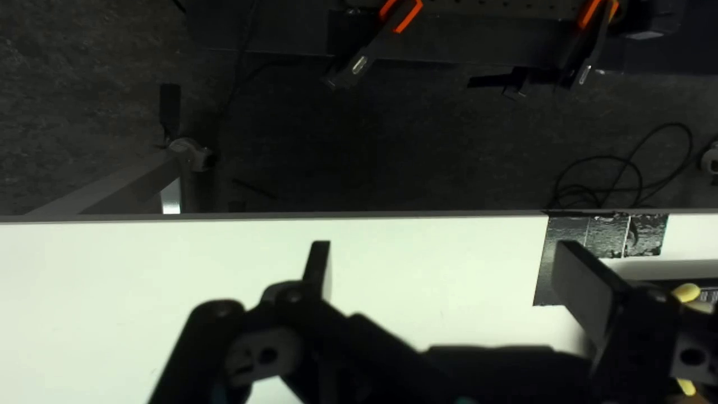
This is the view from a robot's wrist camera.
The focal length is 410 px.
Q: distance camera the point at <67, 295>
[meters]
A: 0.379
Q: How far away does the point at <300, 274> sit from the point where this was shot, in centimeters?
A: 41.3
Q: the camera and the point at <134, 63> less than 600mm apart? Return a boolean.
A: false
